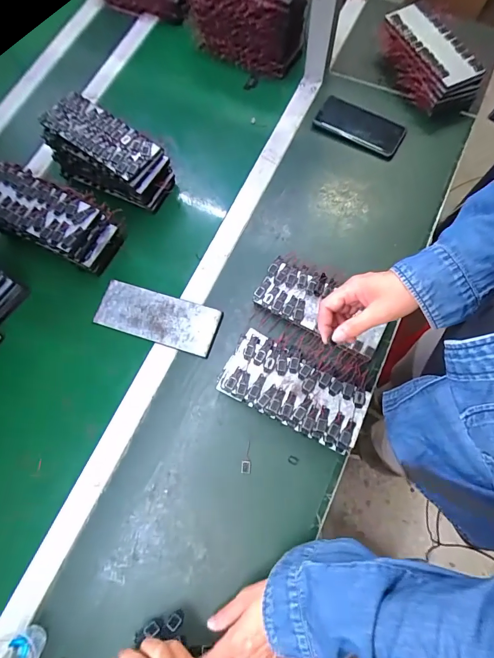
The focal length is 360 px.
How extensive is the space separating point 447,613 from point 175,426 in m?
0.373

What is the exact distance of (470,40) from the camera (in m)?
0.655

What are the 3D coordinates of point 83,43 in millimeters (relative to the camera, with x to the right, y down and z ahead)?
(-376, -659, 828)

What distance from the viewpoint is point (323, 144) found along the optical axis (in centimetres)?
66.7

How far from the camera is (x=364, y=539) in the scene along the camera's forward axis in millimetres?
1086

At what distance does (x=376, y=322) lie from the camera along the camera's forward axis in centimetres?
39.6

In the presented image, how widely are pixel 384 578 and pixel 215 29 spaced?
99.3 cm

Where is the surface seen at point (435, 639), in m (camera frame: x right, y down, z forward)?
(0.154, 0.254, 0.293)

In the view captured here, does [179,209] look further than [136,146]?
Yes

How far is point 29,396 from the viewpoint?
52.9 cm

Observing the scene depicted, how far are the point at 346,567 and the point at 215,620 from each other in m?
0.198

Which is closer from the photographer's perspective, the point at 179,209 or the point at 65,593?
the point at 65,593

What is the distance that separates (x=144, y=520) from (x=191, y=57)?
3.065 ft

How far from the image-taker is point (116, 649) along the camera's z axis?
1.502 ft

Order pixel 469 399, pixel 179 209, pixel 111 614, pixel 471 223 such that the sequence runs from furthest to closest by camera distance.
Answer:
pixel 179 209, pixel 111 614, pixel 471 223, pixel 469 399

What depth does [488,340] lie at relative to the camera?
0.227 metres

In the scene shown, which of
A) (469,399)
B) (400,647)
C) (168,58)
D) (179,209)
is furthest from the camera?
(168,58)

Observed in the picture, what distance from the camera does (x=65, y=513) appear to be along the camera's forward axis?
0.516 m

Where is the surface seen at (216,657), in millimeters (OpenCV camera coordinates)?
(-36, 386, 422)

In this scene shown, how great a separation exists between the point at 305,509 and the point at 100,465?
30.4cm

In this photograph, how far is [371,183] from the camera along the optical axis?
64.5 centimetres

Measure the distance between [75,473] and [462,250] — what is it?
1.915 ft

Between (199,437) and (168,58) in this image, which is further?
(168,58)
